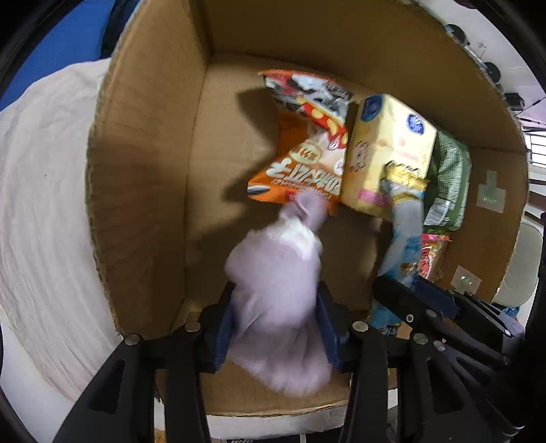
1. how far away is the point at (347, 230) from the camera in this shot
~18.1 cm.
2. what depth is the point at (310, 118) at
~11.5 cm.
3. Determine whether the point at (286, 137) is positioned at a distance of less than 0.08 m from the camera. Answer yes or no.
No.
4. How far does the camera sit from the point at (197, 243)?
~16.4 cm.
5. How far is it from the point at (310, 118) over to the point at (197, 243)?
~12.7 cm.
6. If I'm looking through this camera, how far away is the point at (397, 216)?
~12.6 cm.
